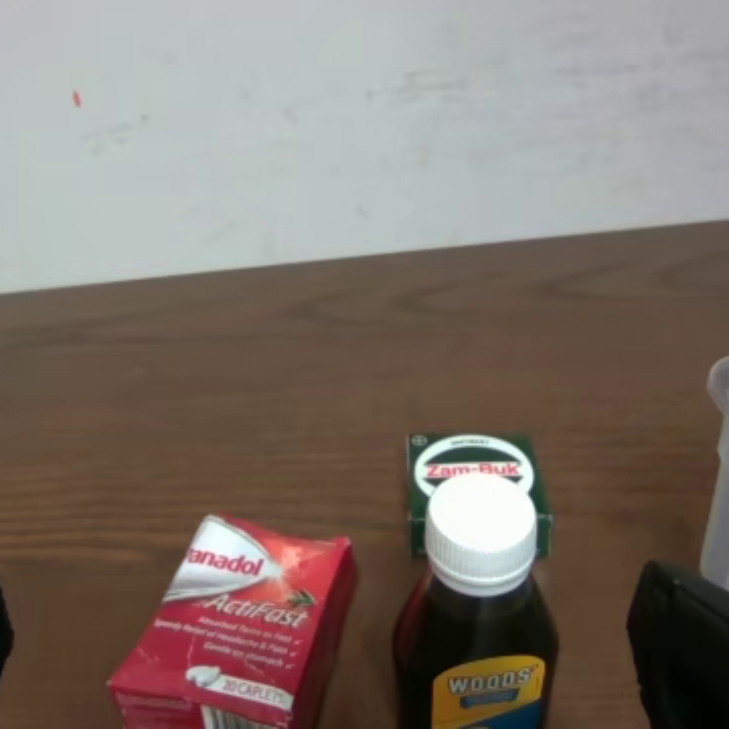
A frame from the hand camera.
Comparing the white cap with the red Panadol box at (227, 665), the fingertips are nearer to the white cap.
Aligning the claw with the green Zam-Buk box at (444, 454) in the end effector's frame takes 71 mm right and 112 mm down.
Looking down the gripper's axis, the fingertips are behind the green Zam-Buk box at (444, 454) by 206 mm.
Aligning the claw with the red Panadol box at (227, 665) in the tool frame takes 26 mm left and 128 mm down.
